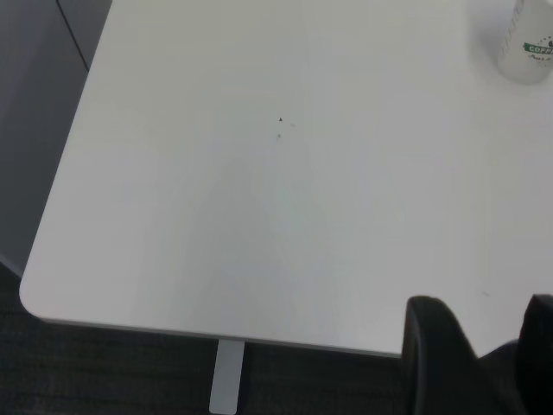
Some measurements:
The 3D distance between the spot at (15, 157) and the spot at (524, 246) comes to 83 centimetres.
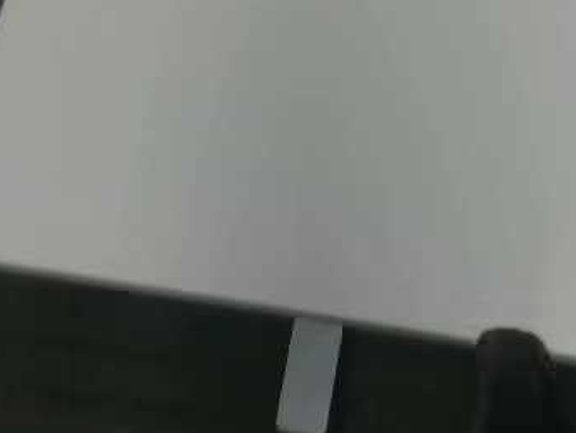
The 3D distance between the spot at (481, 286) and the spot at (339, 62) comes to 13 centimetres.
